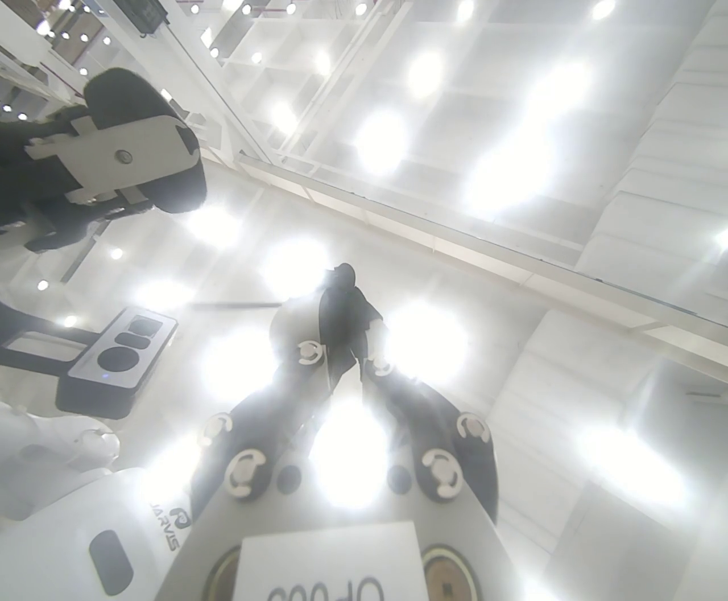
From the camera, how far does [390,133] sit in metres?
4.214

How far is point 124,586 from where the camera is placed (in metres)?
0.281

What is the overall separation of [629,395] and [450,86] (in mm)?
5460

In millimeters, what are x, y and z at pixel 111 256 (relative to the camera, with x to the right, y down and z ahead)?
(-4589, -801, 4881)

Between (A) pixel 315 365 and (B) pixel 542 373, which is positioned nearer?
(A) pixel 315 365

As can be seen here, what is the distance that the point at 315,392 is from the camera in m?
0.089

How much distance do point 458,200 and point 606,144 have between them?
2024mm

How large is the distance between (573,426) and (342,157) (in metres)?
5.658

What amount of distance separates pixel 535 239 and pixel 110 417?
15.466 ft

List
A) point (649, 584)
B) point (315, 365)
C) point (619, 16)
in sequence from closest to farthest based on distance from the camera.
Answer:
point (315, 365) → point (649, 584) → point (619, 16)

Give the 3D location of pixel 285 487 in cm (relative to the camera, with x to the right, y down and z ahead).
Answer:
(-1.5, 4.4, 5.9)

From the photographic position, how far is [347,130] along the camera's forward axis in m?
4.372

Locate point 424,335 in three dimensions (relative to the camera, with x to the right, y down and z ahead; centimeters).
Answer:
(126.1, 62.5, 428.4)

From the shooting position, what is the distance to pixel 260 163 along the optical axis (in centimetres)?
485.1

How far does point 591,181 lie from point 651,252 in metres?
1.239

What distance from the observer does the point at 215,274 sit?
178.29 inches

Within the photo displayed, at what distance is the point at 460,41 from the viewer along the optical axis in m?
4.030

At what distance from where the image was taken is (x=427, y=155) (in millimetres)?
4037

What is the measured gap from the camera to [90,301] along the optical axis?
473.5 cm

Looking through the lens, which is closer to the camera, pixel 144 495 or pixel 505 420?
pixel 144 495

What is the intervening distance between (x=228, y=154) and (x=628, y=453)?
8.154 m

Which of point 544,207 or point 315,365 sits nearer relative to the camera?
point 315,365

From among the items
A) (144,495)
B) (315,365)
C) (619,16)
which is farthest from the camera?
(619,16)
